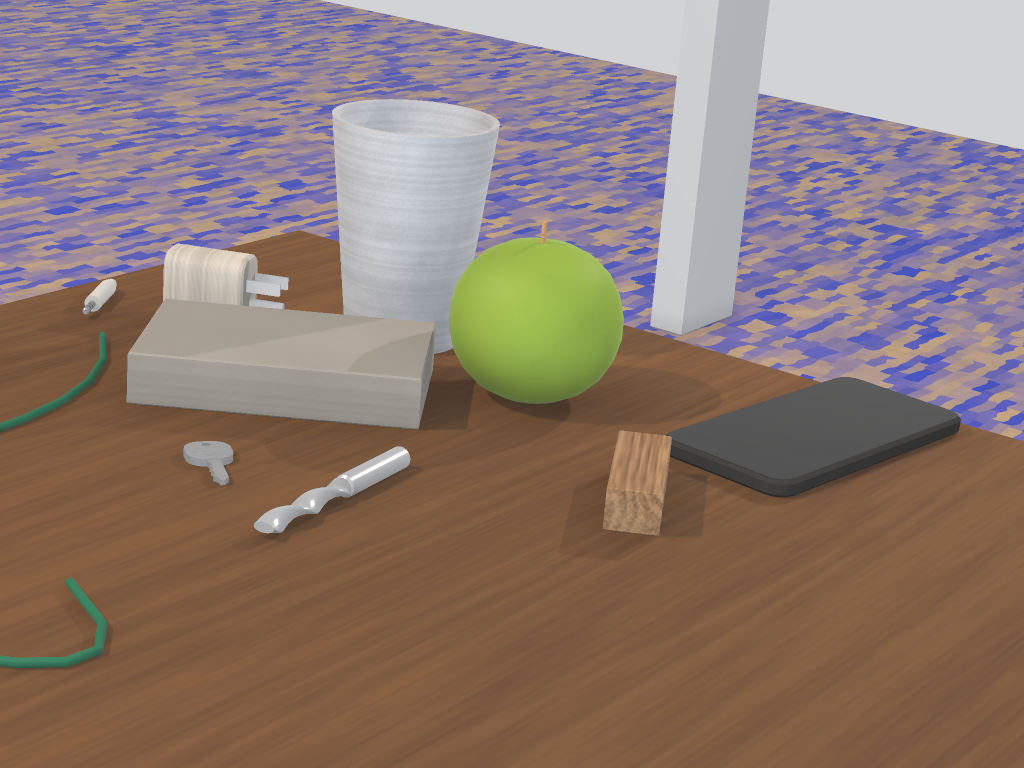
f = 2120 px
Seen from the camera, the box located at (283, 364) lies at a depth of 96.0 centimetres.
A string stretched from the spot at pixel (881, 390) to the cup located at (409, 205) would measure 24.9 centimetres.
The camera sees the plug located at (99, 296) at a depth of 108.9 centimetres.
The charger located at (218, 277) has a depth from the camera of 106.9 centimetres.
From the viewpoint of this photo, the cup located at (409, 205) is 102.8 centimetres away.
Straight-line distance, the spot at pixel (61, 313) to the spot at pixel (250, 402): 16.8 centimetres.
